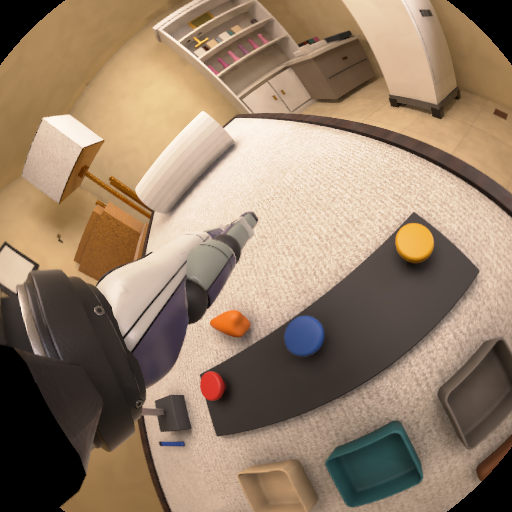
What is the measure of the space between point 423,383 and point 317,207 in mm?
329

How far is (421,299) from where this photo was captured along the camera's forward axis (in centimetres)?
16.1

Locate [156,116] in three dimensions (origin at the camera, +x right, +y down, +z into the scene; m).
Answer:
(-1.521, -2.132, 2.121)

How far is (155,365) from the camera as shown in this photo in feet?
0.17

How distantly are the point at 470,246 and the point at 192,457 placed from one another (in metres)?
0.61

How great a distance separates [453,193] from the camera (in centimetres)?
17.4

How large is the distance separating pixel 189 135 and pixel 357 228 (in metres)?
0.81

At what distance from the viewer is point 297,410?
7.39 inches

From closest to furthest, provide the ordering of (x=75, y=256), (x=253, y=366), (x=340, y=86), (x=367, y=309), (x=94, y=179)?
(x=367, y=309) < (x=253, y=366) < (x=94, y=179) < (x=75, y=256) < (x=340, y=86)

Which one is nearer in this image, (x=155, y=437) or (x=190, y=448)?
(x=190, y=448)

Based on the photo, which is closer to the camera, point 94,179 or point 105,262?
point 94,179

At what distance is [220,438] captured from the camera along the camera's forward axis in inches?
9.00

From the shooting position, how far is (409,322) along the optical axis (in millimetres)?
160

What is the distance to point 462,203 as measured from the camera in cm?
16.0

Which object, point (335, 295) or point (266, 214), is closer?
point (335, 295)

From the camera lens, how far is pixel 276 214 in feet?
1.33

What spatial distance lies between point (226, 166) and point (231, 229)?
0.72 meters

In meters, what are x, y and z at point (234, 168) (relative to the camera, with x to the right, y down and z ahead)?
(-0.082, -0.333, 0.679)

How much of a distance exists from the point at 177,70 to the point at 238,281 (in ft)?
10.86

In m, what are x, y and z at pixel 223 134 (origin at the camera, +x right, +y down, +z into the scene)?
(-0.147, -0.549, 0.742)

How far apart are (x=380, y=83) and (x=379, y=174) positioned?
3.02m

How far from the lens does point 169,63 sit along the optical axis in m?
1.60

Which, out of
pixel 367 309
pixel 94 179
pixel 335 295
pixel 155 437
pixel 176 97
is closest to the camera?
pixel 367 309
